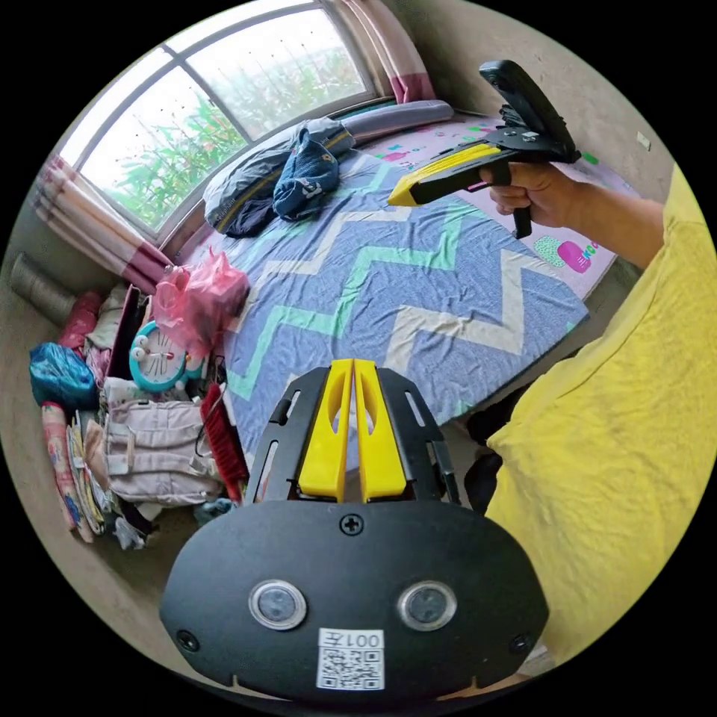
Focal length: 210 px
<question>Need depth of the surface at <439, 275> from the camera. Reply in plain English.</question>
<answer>Its depth is about 535mm.</answer>
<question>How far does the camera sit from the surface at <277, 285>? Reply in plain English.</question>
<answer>It's about 719mm away.</answer>
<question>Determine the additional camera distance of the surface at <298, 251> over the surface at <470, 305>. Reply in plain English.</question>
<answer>The surface at <298, 251> sits 253mm further back.</answer>
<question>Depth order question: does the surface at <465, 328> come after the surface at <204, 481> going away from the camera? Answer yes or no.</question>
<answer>No</answer>
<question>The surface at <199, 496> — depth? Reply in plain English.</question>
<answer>Roughly 525mm from the viewpoint.</answer>
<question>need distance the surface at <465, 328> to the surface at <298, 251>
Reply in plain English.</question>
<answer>Around 677mm.</answer>
